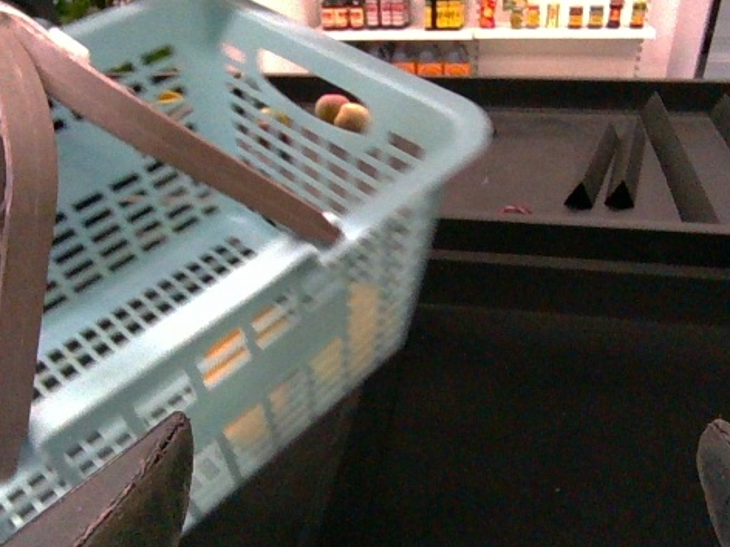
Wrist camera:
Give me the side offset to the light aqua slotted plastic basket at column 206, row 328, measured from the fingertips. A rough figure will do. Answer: left by 8 cm
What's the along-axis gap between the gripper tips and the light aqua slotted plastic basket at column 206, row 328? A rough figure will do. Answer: about 13 cm
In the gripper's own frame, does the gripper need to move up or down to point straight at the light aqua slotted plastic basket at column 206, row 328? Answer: down
